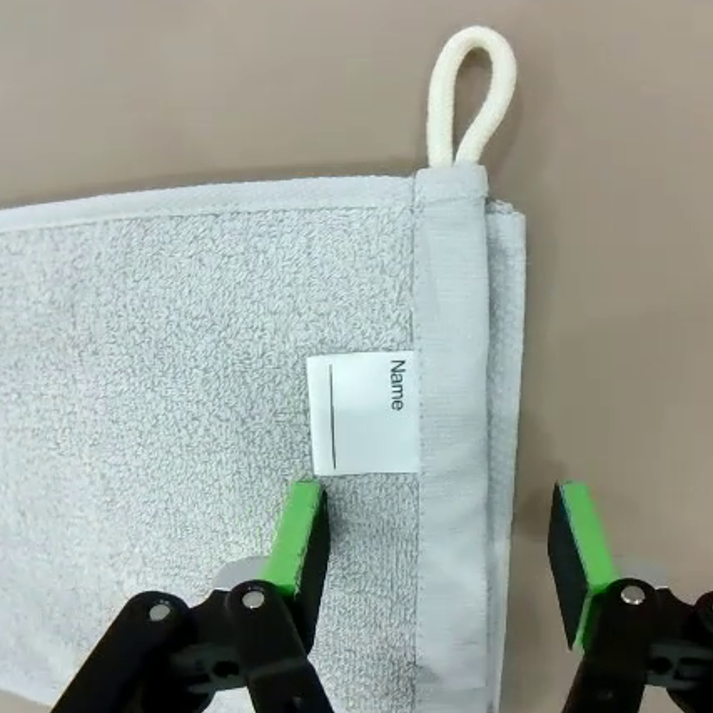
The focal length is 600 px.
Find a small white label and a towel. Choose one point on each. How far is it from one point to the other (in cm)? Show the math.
Small white label: pixel (364, 393), depth ~ 14.8 cm
Towel: pixel (101, 408), depth ~ 15.7 cm
Gap in the image plane ~ 8.0 cm
Depth gap = 15.7 - 14.8 = 0.9 cm
Distance = sqrt(gap in the image plane**2 + depth gap**2) = sqrt(8.0**2 + 0.9**2) = 8.1 cm
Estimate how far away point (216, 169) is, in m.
0.14
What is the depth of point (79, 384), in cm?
15.6
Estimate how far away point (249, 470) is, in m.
0.16
